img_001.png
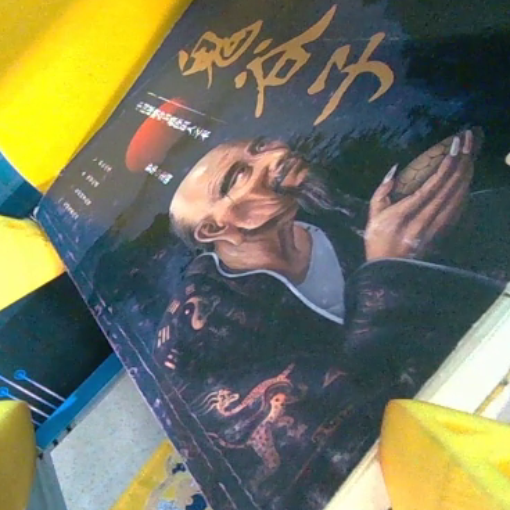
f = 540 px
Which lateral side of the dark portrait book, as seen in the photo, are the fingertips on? Left.
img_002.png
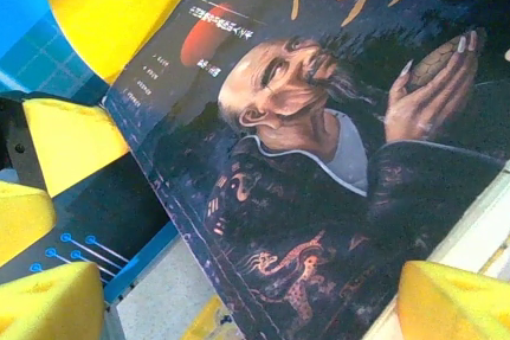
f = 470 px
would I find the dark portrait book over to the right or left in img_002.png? Right.
